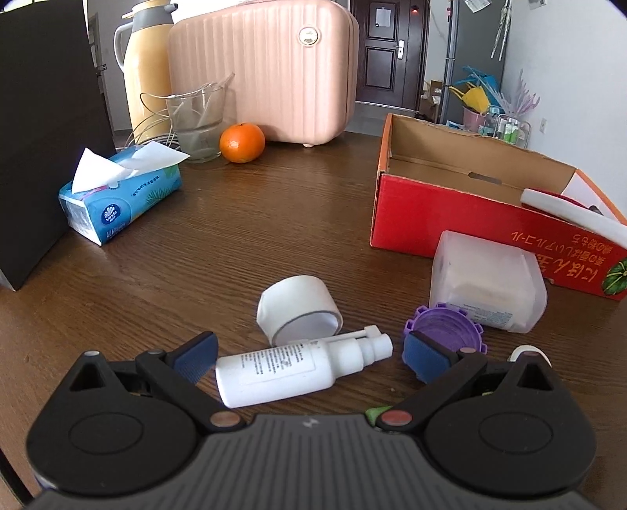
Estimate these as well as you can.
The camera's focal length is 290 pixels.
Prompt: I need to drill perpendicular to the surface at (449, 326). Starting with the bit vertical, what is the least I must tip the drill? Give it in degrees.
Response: 14

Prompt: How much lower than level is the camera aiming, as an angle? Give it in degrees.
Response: 41

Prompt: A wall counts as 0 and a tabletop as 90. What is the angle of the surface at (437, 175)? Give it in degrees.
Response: 88

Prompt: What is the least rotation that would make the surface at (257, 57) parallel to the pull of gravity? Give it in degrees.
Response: 2

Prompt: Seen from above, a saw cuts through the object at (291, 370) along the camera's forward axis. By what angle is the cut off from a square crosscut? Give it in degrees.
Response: 15

